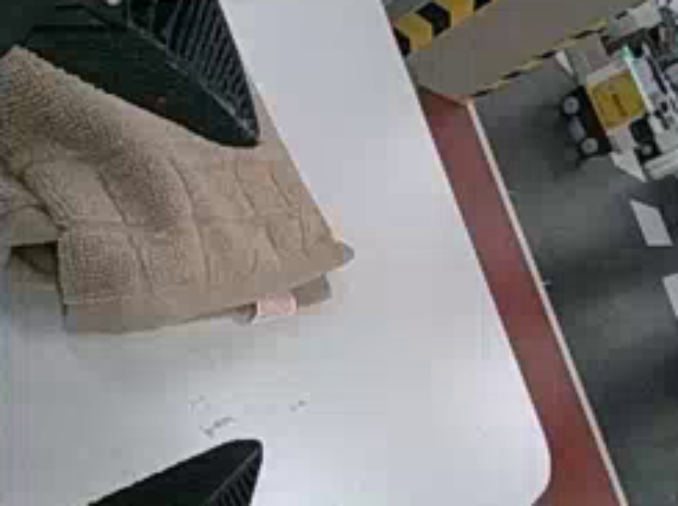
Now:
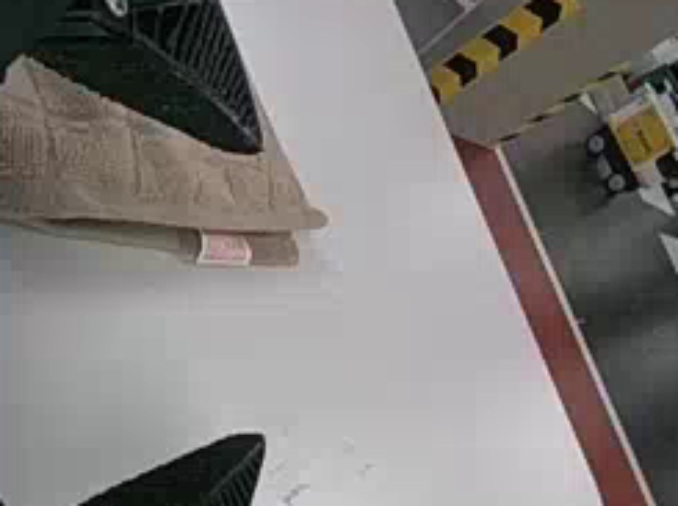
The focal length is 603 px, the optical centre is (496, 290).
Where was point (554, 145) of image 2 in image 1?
[528, 103]
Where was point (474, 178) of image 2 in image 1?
[441, 134]
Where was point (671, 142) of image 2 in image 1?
[645, 107]
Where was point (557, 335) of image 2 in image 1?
[523, 296]
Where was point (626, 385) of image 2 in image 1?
[589, 348]
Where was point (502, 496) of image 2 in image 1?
[444, 442]
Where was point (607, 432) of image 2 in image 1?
[568, 393]
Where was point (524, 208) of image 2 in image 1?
[495, 167]
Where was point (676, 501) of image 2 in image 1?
[632, 461]
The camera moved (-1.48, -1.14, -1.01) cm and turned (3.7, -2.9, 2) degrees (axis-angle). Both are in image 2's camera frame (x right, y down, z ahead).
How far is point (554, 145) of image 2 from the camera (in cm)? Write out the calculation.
In image 1: (528, 103)
Lens distortion: small
With the camera's turn undone = (528, 103) rotated by (-3.7, 2.9, -2) degrees = (552, 143)
Disparity in x = 552 - 554 = -2 px, too small to triangulate
Estimated depth ~ 457.1 cm
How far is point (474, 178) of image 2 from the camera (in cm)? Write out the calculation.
In image 1: (441, 134)
Lens distortion: small
With the camera's turn undone = (441, 134) rotated by (-3.7, 2.9, -2) degrees = (468, 177)
Disparity in x = 468 - 474 = -6 px, too small to triangulate
Estimated depth ~ 295.6 cm
